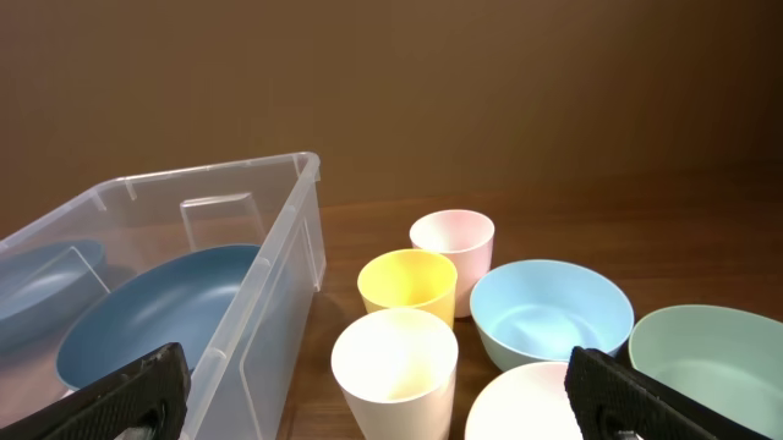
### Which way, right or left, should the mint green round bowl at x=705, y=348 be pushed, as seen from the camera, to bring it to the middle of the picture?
Left.

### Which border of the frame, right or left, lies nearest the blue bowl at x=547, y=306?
Right.

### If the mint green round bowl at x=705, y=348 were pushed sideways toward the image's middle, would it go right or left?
Left.

